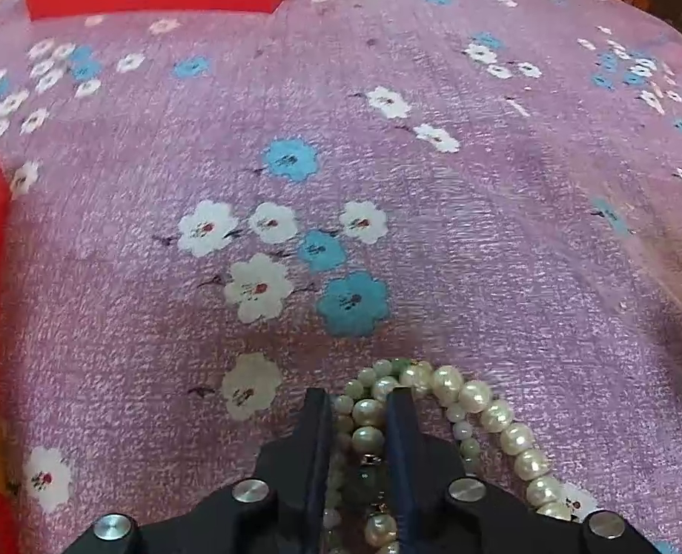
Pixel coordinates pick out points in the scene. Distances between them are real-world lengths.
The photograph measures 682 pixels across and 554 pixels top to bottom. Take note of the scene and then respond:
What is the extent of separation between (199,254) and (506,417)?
118mm

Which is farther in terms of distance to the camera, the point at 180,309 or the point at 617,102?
the point at 617,102

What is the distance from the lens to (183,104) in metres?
0.214

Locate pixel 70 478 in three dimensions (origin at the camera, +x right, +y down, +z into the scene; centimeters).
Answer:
(-8.1, 5.9, 10.8)

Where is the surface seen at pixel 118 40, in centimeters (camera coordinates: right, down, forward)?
(-15.6, -16.4, 25.9)

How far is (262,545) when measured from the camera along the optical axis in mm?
67

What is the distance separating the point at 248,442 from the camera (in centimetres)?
12.2

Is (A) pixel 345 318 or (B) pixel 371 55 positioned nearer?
(A) pixel 345 318

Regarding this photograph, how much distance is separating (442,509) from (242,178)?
152mm

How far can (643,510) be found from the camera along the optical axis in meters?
0.113

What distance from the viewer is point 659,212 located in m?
0.202

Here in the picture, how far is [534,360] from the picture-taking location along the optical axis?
145 millimetres

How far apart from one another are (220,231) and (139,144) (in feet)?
0.239

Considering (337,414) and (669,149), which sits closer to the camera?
(337,414)

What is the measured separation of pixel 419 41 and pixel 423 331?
0.224m

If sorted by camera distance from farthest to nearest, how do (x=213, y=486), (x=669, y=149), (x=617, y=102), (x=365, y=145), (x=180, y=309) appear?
(x=617, y=102), (x=669, y=149), (x=365, y=145), (x=180, y=309), (x=213, y=486)

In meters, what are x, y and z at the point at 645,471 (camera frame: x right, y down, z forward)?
(0.104, 0.067, 0.121)

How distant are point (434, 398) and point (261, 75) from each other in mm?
195

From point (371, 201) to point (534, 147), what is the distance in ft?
0.343

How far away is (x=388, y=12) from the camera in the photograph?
0.307 m

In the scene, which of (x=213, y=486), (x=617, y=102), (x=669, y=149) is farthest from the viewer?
(x=617, y=102)

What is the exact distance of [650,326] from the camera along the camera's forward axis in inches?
6.19

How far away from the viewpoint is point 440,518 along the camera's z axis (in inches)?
2.75
